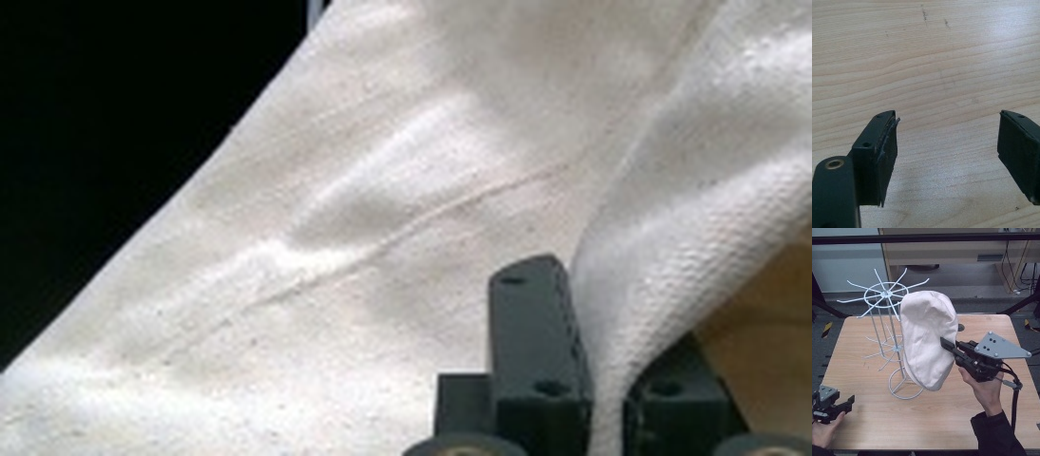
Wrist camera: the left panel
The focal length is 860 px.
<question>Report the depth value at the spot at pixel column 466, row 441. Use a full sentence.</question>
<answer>The spot at pixel column 466, row 441 has a depth from the camera of 7.4 cm.</answer>
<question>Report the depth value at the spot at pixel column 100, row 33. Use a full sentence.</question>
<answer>The spot at pixel column 100, row 33 has a depth from the camera of 128.5 cm.</answer>
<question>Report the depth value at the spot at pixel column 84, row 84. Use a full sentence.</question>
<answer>The spot at pixel column 84, row 84 has a depth from the camera of 129.7 cm.</answer>
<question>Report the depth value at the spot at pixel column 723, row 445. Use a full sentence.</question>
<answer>The spot at pixel column 723, row 445 has a depth from the camera of 7.0 cm.</answer>
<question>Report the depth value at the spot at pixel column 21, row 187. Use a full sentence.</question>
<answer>The spot at pixel column 21, row 187 has a depth from the camera of 128.9 cm.</answer>
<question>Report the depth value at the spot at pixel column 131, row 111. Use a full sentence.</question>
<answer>The spot at pixel column 131, row 111 has a depth from the camera of 135.5 cm.</answer>
